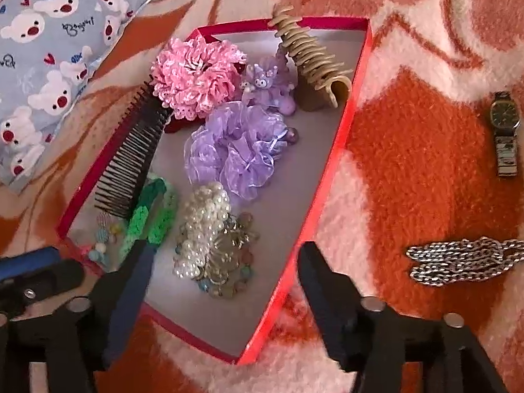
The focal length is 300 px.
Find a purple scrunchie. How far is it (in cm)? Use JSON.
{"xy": [233, 149], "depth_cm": 20.1}
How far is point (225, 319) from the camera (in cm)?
16.4
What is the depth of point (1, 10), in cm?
34.4
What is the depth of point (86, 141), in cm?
36.5
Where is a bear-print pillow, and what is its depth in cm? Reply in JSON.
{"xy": [3, 90], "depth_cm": 35.3}
